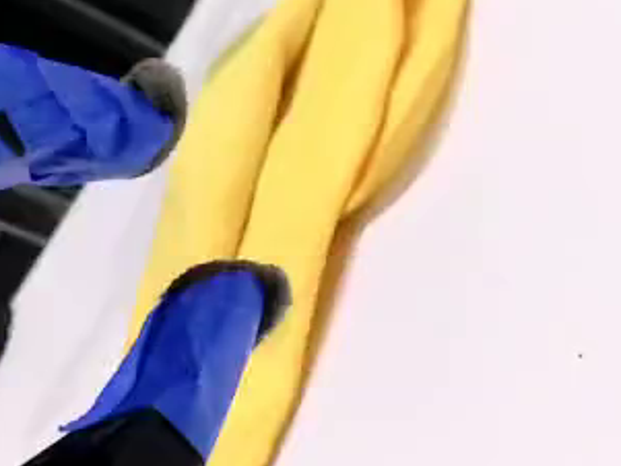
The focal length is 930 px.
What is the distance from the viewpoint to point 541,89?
0.234 meters

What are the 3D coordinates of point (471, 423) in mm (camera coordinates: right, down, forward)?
(34, 40, 199)

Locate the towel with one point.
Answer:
(360,89)

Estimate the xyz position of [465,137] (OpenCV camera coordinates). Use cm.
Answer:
(4.3, -2.7, 25.7)

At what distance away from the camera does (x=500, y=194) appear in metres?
0.229

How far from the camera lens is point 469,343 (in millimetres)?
213

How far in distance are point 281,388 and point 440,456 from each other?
81 mm

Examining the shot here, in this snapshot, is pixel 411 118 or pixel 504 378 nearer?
pixel 504 378

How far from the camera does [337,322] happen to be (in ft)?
0.895

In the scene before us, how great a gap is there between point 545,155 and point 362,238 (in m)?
0.079

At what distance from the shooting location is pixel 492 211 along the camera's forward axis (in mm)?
229

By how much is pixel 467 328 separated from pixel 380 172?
0.078m

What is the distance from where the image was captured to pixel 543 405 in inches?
7.19

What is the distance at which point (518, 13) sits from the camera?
10.35 inches

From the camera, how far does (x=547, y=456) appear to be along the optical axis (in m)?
0.175

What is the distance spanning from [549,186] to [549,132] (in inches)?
0.66
